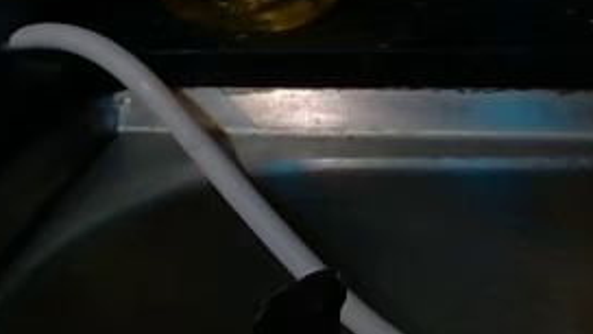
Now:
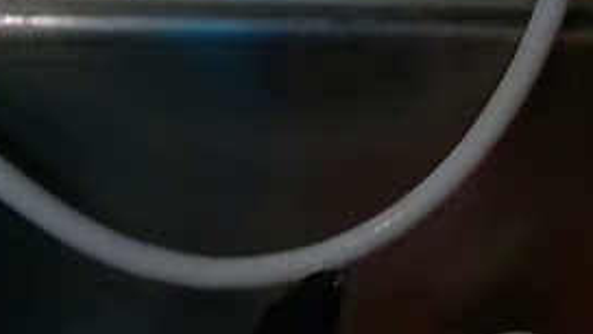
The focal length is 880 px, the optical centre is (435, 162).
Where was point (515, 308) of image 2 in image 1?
out of view
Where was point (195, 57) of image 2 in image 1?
[512, 193]
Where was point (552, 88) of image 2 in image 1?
out of view
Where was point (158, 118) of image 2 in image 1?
[475, 248]
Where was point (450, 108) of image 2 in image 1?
out of view
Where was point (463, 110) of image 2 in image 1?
out of view
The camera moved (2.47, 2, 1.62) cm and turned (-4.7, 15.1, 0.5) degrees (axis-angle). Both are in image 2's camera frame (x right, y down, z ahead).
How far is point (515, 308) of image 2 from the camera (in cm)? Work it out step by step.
Match in image 1: out of view, so can't triangulate
Depth by eye ≈ 36.4 cm
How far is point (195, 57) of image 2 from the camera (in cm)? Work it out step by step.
Match in image 1: (512, 193)
Lens distortion: small
With the camera's turn undone = (512, 193) rotated by (4.7, -15.1, -0.5) degrees = (278, 121)
Parallax in x = 278 − 195 = 83 px
Pixels from centre = 278 − 435 = -157 px
Depth = (focal length × move right − pixels from centre × move ahead) ÷ parallax = (880 × 2.47 − (-157) × 1.62) ÷ 83 = (2173.6 − (-254.34)) ÷ 83 = 2427.94 ÷ 83 = 29.3 cm
